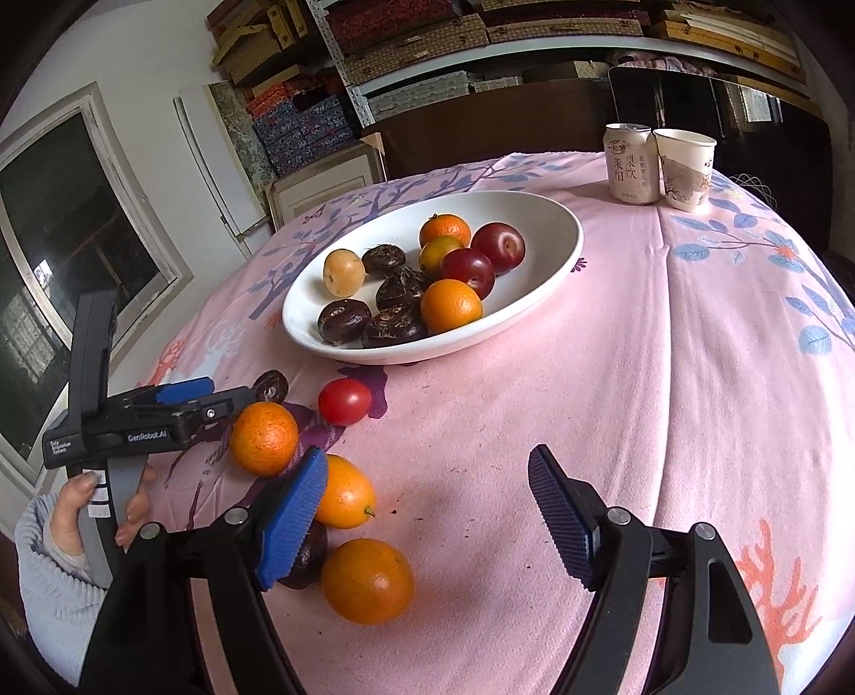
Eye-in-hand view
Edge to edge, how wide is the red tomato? 3.3 cm
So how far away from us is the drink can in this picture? 25.1 cm
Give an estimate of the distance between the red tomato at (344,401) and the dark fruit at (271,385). 7.3 cm
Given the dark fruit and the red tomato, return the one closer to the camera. the red tomato
